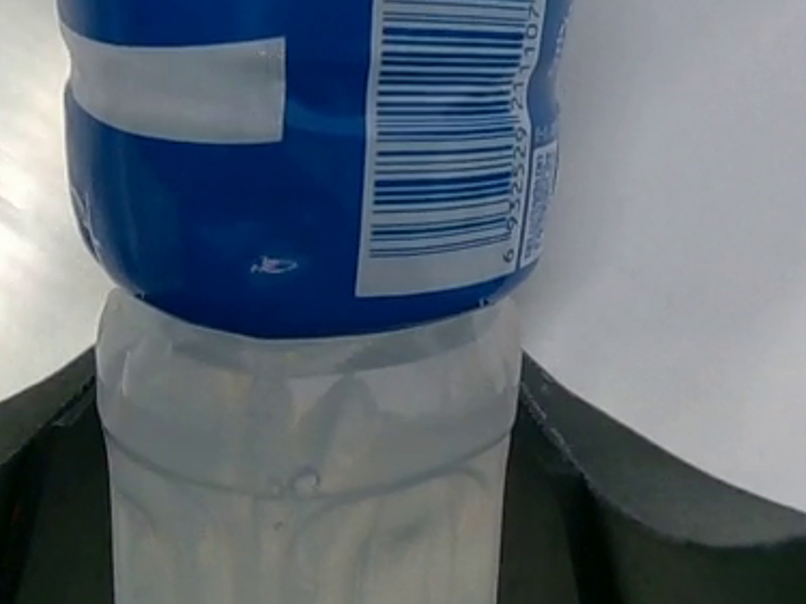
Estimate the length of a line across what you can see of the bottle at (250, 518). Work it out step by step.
Physical size ≈ 4.7 cm
Edges: (112, 518), (499, 518)
Apparent size = 499 - 112 = 387 px
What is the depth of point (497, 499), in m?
0.103
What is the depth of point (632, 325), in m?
0.161
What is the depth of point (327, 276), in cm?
8.1
